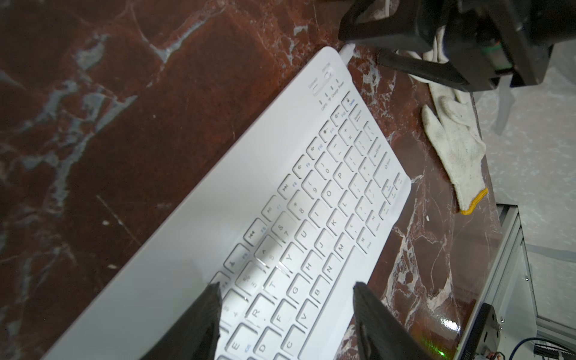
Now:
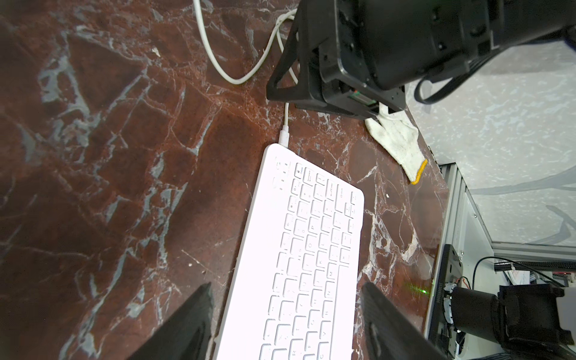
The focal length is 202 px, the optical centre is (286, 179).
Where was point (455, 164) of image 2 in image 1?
[517, 207]
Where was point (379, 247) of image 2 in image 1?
[401, 281]
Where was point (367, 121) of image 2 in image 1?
[427, 112]
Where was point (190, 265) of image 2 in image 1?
[105, 223]
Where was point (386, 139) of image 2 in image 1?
[444, 144]
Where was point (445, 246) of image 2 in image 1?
[484, 305]
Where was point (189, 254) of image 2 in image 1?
[108, 206]
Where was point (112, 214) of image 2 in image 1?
out of view
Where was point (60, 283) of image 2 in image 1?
out of view
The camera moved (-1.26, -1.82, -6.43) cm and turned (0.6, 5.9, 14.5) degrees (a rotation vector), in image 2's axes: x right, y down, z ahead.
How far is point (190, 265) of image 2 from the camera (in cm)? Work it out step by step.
In image 1: (105, 223)
Lens distortion: small
Corrected for the turn = (105, 223) rotated by (-0.6, -5.9, -14.5) degrees = (83, 281)
Shift in x = 83 - 190 = -107 px
Pixels from centre = 83 - 286 = -203 px
Depth = (focal length * move right - pixels from centre * move ahead) / shift = (202 * (-1.26) - (-203) * (-6.43)) / (-107) = (-254.52 - 1305.29) / (-107) = -1559.81 / (-107) = 14.6 cm
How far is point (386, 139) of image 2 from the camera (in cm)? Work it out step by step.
In image 1: (444, 144)
Lens distortion: small
Corrected for the turn = (444, 144) rotated by (-0.6, -5.9, -14.5) degrees = (401, 115)
Shift in y = 115 - 139 = -24 px
Pixels from centre = 115 - 179 = -64 px
Depth = (focal length * move down - pixels from centre * move ahead) / shift = (202 * (-1.82) - (-64) * (-6.43)) / (-24) = (-367.64 - 411.52) / (-24) = -779.16 / (-24) = 32.5 cm
